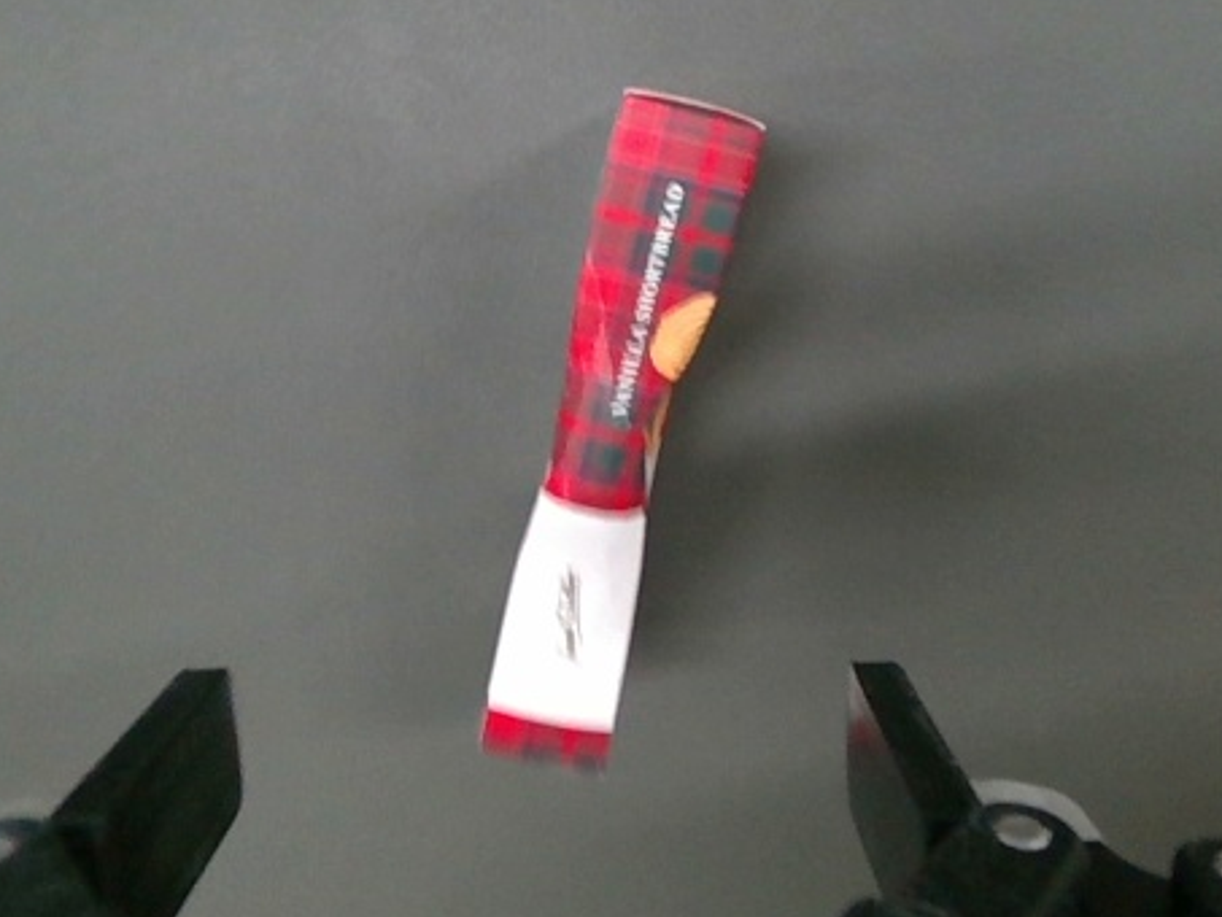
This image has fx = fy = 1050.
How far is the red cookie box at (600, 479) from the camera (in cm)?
32.5
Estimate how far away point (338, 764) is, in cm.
44.9
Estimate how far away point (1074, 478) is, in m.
0.413
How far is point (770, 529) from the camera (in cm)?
42.1
